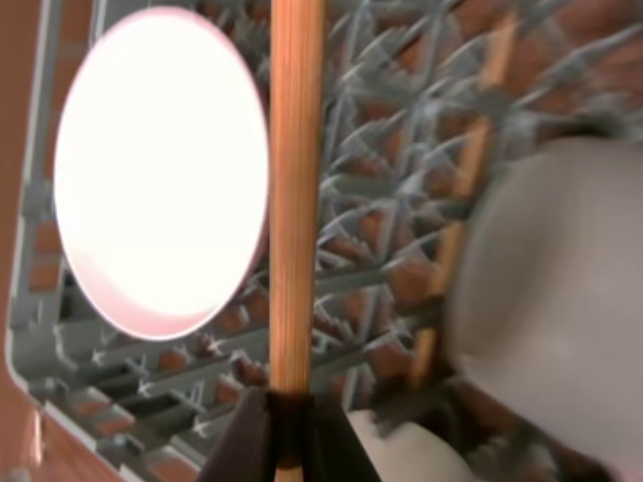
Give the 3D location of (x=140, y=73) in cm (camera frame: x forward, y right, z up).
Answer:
(31.2, -11.0, 10.2)

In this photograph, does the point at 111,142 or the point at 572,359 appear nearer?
the point at 572,359

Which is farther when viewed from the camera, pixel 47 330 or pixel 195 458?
pixel 47 330

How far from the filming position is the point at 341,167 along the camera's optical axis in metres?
0.334

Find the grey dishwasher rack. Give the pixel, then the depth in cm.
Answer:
(80, 364), 44.2 cm

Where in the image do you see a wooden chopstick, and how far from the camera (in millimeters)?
(293,179), 73 millimeters

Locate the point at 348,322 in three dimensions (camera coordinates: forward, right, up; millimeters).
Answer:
(336, 16, -51)

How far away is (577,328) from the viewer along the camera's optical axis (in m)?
0.169

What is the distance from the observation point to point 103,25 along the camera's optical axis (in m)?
0.403

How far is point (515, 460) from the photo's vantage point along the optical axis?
0.290 m

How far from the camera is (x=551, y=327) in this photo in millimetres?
174

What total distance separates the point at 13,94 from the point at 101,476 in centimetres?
38.7

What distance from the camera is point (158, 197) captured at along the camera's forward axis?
1.082 feet

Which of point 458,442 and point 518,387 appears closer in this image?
point 518,387

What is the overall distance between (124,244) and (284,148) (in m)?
0.295

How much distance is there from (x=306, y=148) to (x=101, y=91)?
0.978ft

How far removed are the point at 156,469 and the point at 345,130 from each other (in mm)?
251

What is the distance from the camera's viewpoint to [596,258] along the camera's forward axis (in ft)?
0.546

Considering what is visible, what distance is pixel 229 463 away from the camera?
6.6 centimetres
